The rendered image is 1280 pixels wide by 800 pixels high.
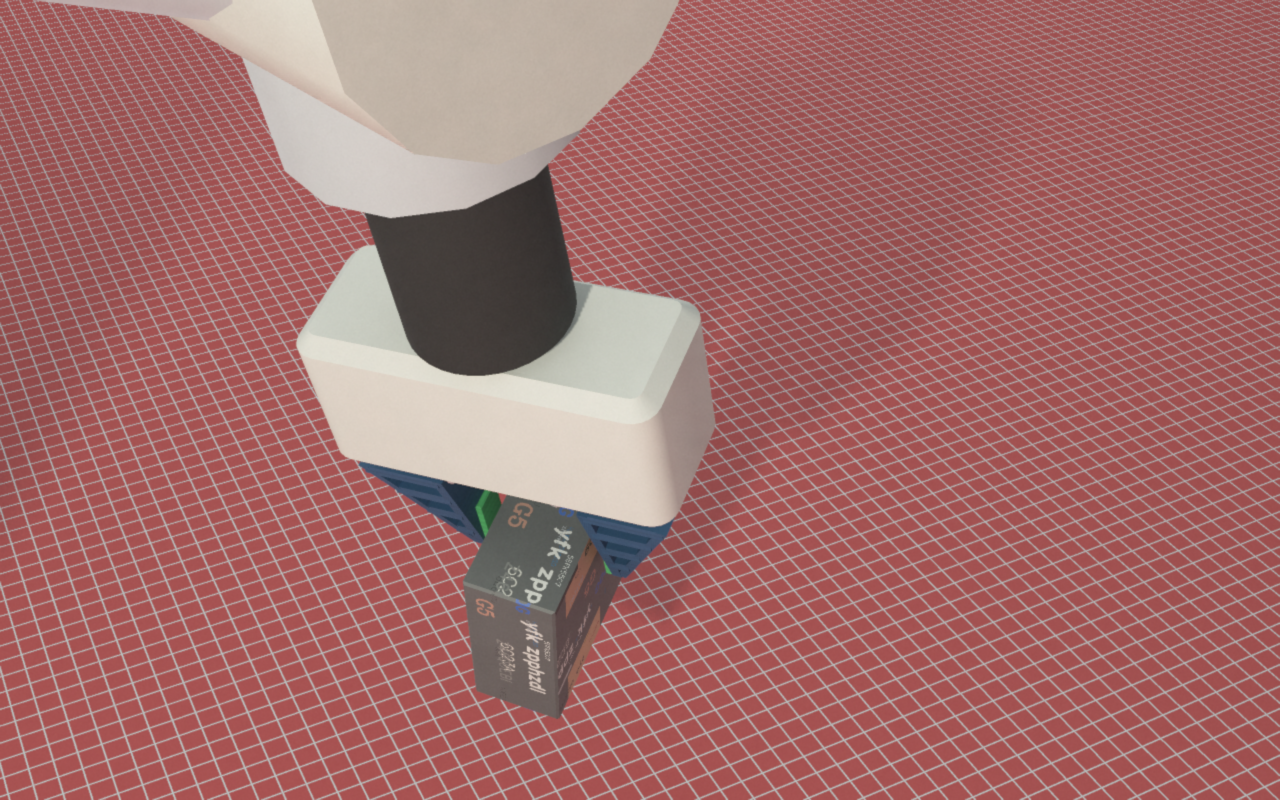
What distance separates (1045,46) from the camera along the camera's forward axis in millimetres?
1145

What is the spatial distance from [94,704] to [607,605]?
216 millimetres

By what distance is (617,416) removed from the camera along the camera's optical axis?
1.440 feet

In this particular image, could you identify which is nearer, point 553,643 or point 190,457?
point 553,643

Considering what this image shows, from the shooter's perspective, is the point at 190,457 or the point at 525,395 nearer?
the point at 525,395

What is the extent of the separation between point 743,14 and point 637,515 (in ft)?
2.575

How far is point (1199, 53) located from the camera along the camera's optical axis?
1.136 m

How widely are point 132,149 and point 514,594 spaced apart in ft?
2.040

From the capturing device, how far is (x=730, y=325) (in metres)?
0.862

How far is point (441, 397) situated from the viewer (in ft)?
1.509

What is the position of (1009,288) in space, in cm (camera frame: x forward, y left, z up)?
(89.1, -19.7, 5.9)

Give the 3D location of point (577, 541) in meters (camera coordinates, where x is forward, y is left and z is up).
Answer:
(0.512, 0.019, -0.043)

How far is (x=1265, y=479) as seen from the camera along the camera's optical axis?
0.759 meters

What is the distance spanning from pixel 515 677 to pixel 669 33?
714 mm

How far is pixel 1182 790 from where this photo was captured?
61.1 centimetres

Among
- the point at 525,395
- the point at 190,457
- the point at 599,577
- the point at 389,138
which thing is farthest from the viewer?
the point at 190,457

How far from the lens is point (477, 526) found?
538 millimetres

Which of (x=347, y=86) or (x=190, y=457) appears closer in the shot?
(x=347, y=86)

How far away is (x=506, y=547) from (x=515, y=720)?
149 millimetres

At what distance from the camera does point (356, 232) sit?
36.93 inches

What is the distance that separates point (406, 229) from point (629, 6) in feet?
0.290

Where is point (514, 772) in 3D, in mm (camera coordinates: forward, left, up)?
(617, 46, -137)

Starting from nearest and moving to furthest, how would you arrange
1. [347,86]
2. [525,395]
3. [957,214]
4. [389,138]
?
[347,86]
[389,138]
[525,395]
[957,214]
